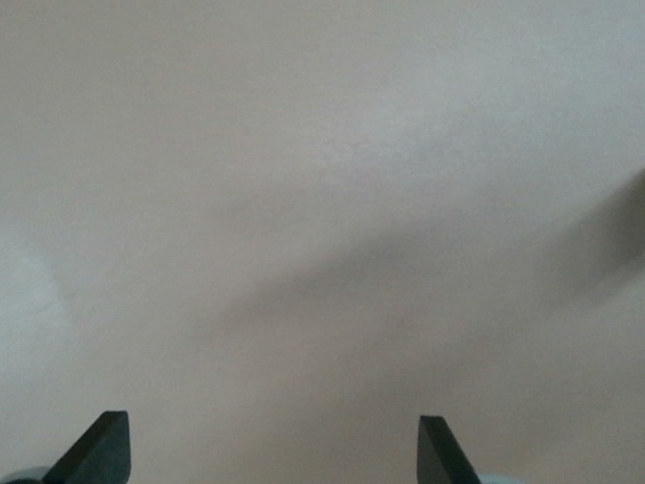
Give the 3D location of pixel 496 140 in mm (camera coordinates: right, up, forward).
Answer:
(154, 89, 442)

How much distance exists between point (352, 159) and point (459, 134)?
102mm

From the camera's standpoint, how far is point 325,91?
15.76 inches

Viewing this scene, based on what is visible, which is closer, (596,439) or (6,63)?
(6,63)

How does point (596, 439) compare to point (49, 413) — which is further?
point (596, 439)

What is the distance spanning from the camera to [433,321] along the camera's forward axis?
423 millimetres

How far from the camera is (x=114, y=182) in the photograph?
356 millimetres

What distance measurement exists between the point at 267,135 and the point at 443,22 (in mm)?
186

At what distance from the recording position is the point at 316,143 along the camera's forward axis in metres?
0.398

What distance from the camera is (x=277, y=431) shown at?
385 millimetres

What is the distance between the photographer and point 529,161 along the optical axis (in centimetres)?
45.1

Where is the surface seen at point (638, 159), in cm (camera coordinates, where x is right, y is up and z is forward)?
(30.5, 7.9, 48.4)

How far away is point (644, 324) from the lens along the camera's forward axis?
48.3 cm

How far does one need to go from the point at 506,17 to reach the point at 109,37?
33.7 centimetres

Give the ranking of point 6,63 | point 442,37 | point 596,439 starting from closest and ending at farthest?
1. point 6,63
2. point 442,37
3. point 596,439

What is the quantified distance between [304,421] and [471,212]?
22.7 cm

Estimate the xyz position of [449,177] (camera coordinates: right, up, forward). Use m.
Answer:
(0.109, 0.055, 0.429)

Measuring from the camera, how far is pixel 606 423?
0.470 metres

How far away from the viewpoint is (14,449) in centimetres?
33.4

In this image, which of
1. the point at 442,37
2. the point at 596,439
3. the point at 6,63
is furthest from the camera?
the point at 596,439

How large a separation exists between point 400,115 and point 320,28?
0.314ft

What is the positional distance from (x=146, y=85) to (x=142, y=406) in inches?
9.46
